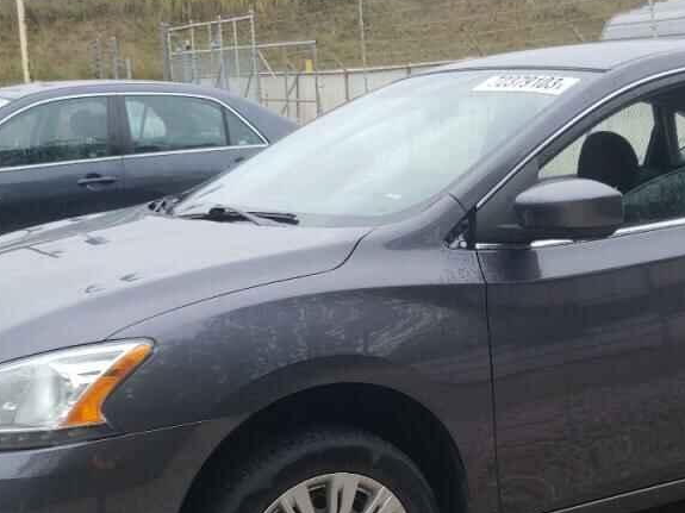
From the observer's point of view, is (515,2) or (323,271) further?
(515,2)

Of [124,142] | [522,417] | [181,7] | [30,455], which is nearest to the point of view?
[30,455]

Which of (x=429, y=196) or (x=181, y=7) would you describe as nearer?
(x=429, y=196)

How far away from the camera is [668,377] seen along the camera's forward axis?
3.67 meters

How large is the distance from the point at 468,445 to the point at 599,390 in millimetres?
459

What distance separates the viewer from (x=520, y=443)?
3455 millimetres

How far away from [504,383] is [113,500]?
43.6 inches

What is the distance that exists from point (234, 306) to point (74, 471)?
0.56 m

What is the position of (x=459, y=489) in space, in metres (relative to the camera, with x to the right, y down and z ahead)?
(0.32, 0.65, 3.42)

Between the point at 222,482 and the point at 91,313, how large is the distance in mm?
521

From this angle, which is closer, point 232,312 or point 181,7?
point 232,312

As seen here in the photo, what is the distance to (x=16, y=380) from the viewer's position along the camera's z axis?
9.85 ft

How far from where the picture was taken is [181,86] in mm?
9251

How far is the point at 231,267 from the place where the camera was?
3.31 meters

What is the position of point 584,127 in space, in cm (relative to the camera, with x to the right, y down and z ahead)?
(72, -39, 374)

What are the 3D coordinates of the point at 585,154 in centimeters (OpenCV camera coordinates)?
(73, -31, 377)

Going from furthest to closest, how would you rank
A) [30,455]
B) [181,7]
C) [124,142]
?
[181,7] → [124,142] → [30,455]

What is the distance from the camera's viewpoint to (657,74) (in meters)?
3.93

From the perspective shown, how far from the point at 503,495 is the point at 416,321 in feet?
1.91

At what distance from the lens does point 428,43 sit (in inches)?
2071

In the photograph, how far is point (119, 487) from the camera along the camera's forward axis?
294 cm

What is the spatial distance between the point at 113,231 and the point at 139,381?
3.67 ft

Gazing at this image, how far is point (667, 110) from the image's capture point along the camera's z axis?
3.93 metres
